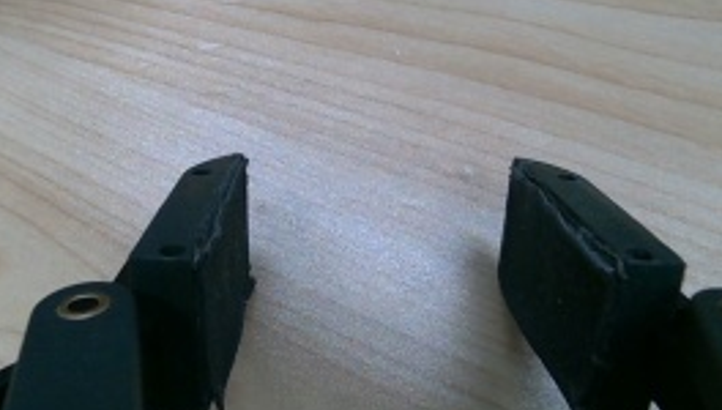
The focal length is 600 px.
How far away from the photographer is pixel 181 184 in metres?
0.085

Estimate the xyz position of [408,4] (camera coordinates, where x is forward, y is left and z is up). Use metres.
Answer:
(0.142, -0.011, 0.048)

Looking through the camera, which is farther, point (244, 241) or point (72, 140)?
point (72, 140)

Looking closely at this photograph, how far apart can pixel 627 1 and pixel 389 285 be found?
0.095 metres

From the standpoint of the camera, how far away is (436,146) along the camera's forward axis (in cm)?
12.3

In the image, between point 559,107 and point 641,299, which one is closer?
point 641,299

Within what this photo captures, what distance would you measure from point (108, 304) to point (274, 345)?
4.2cm

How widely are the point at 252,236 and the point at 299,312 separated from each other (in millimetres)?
17

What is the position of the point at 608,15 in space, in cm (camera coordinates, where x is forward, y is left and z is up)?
(14.4, -5.9, 4.5)

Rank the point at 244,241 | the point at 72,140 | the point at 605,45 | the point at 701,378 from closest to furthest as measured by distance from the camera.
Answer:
1. the point at 701,378
2. the point at 244,241
3. the point at 72,140
4. the point at 605,45

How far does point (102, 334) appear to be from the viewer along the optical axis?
60 mm

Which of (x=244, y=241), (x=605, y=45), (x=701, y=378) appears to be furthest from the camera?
(x=605, y=45)

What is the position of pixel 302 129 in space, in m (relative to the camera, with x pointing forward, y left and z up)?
(0.123, 0.012, 0.016)

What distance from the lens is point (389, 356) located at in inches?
4.03

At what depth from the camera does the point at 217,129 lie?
12.2 centimetres

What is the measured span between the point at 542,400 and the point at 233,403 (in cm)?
5.1

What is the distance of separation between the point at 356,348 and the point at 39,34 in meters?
0.102

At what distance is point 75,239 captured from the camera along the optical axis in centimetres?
10.9

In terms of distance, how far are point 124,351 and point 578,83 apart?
0.366 ft

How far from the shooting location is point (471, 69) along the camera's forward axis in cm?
13.3

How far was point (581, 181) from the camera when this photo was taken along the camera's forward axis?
0.086 m

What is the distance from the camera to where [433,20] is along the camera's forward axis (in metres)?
0.140

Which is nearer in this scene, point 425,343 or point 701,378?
point 701,378
